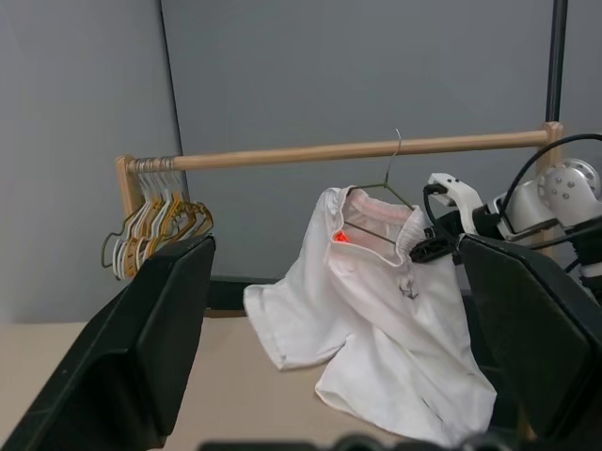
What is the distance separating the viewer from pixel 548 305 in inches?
2.63

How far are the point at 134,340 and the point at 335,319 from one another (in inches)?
20.71

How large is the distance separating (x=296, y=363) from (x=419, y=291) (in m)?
0.20

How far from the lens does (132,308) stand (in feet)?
0.22

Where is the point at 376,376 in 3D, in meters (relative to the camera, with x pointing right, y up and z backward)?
(0.102, -0.198, -0.482)

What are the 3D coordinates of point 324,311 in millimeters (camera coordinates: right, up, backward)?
(38, -132, -572)

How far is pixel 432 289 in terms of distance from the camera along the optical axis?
0.49 metres

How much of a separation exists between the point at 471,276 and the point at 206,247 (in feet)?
0.23

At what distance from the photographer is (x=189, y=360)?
0.271 ft

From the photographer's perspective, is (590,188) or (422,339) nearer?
(590,188)

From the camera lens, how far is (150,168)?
67.7cm

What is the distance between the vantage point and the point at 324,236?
1.883 ft

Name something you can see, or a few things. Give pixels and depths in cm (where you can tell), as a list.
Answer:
- red glow (339, 236): 55.0 cm
- wire hanger (388, 185)
- wooden rail (311, 151): 64.7 cm
- white shorts (376, 320): 52.3 cm

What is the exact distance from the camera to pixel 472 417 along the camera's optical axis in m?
0.43

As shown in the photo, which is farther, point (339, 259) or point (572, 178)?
point (339, 259)

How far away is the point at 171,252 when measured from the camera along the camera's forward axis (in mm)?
83

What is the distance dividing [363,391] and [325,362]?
9.0 cm

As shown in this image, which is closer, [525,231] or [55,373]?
[55,373]
